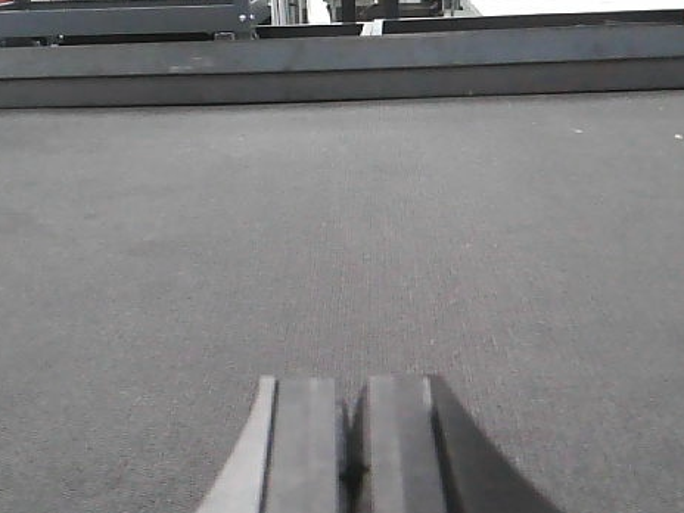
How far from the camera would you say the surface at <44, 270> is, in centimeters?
51.8 centimeters

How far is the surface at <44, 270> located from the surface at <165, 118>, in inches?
16.3 inches

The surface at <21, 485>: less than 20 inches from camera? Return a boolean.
True

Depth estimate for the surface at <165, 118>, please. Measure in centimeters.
89.2 centimeters

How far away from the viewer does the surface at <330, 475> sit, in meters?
0.087 meters

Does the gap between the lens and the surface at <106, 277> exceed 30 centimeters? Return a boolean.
True

